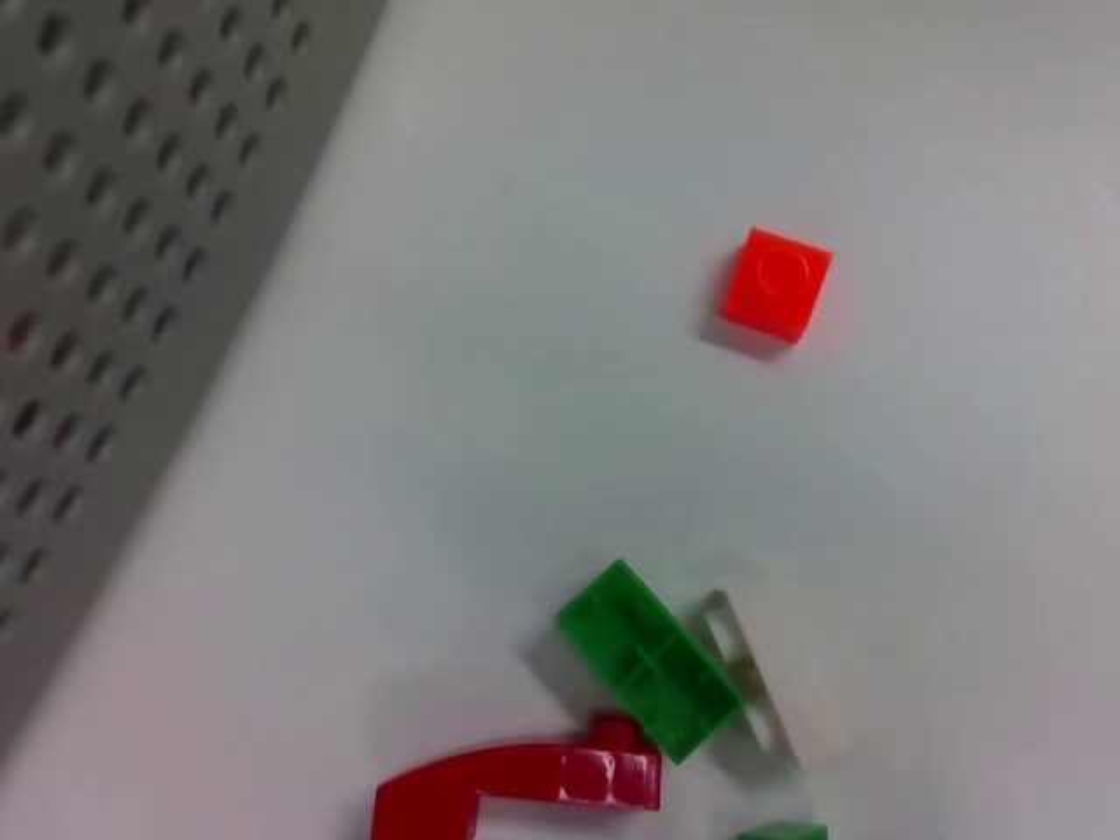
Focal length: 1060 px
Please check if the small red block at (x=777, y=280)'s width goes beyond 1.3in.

no

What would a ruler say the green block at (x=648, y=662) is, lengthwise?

around 1.3in

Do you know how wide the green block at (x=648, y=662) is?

My estimate is 0.7in.

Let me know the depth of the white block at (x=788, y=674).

I'd say 7.0in.

